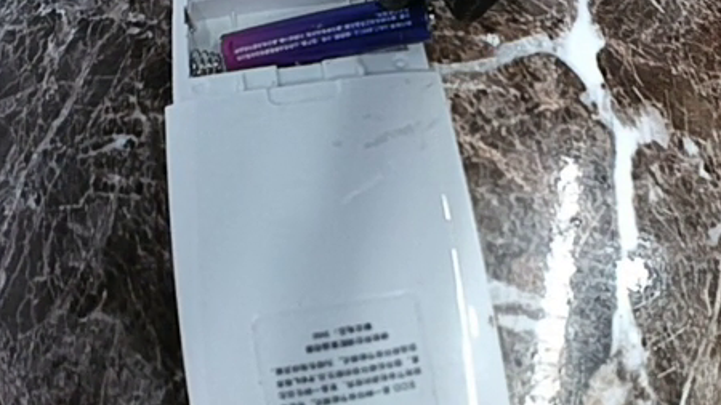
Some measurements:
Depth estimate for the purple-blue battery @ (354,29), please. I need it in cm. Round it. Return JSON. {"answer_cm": 10}
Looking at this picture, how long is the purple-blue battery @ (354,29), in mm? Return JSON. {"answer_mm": 42}
